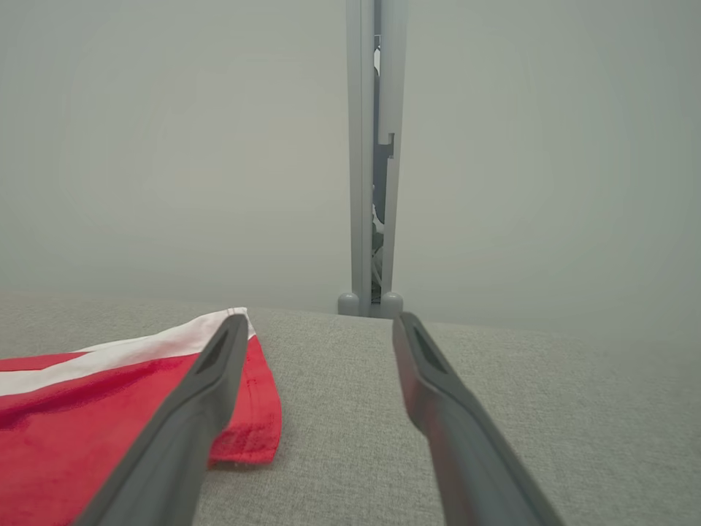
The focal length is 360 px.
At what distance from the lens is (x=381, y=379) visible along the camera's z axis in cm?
25.9

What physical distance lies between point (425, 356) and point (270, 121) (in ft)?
1.757

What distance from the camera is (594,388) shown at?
0.261 meters

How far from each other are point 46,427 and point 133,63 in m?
0.550

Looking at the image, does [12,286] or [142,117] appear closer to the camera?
[142,117]

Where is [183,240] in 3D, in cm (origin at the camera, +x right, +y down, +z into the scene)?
(-31.0, -4.2, 64.7)

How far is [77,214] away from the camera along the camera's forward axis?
0.650m

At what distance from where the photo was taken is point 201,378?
76 millimetres

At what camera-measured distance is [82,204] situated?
641mm

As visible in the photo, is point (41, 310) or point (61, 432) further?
point (41, 310)

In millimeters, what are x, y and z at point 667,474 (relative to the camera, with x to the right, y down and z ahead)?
(172, 114, 195)

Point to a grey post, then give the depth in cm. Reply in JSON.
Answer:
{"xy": [365, 160], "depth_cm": 56.4}

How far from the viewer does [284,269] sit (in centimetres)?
64.9

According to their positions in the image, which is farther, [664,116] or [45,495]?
[664,116]

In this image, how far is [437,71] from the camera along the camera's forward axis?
0.507 metres

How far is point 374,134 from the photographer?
0.554 meters

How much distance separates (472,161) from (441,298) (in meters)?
0.230

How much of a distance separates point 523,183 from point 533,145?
0.051 m
